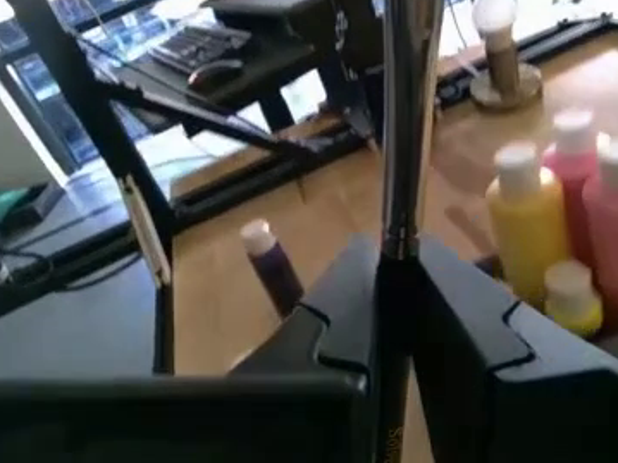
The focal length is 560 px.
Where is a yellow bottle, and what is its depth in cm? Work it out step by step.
Pixel: (525, 219)
Endpoints: (492, 230), (565, 220)
Size in the image = sqrt((565 - 492)^2 + (230 - 220)^2) = 74 px
Actual size ≈ 4.6 cm
Distance from the camera = focal length * actual size / size in the image = 560 * 4.6 / 74 = 34.8 cm
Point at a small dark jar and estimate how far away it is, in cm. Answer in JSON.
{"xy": [271, 260], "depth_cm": 52.5}
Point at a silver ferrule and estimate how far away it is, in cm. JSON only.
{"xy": [393, 229], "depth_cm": 9.0}
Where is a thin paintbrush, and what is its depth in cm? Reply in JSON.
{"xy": [407, 71], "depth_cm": 7.8}
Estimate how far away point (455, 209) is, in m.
0.608
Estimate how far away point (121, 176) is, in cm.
72.2
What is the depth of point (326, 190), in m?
0.740
